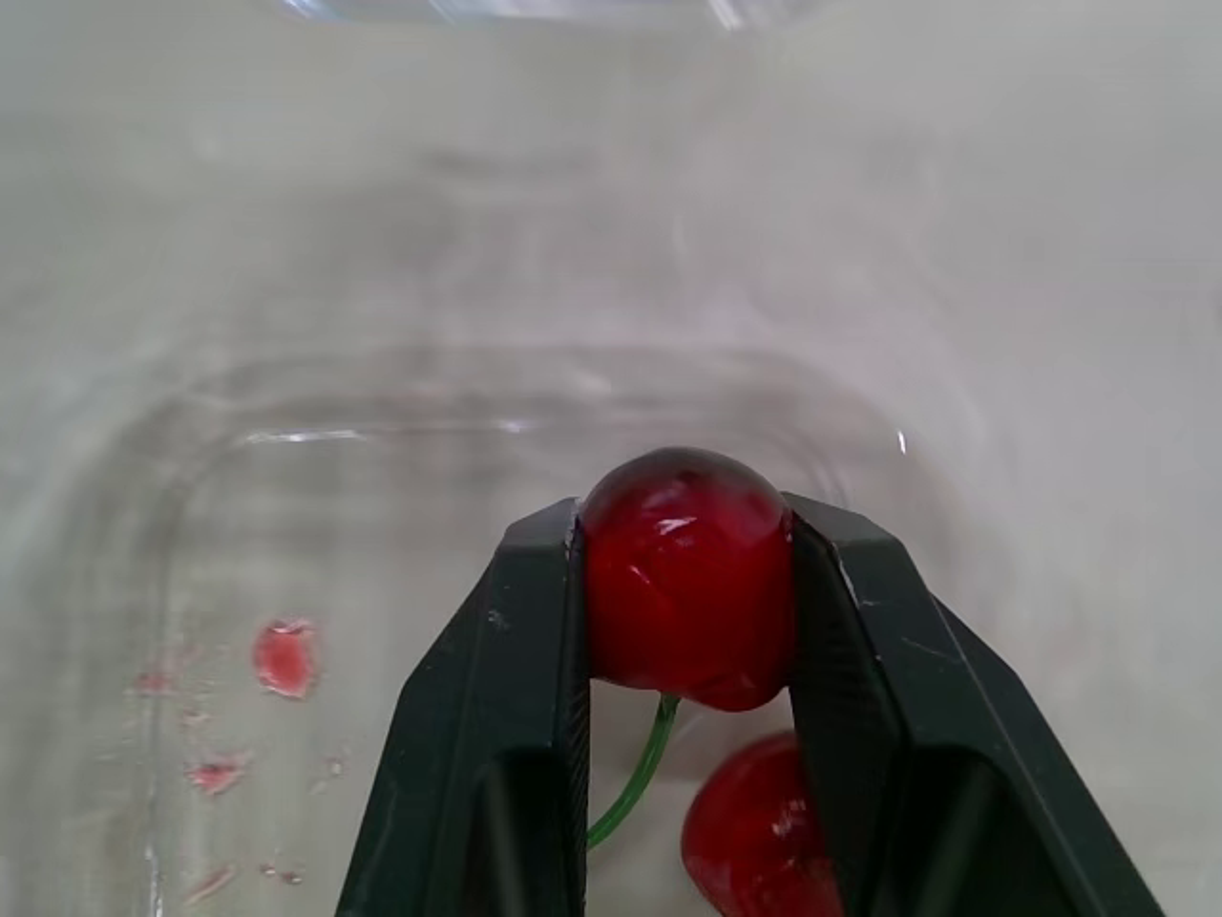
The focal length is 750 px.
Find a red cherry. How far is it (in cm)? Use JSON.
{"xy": [690, 581], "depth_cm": 7.9}
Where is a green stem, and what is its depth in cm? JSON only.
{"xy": [646, 759], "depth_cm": 10.2}
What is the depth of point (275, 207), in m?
0.117
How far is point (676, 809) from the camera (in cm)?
10.2
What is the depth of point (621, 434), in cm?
11.6
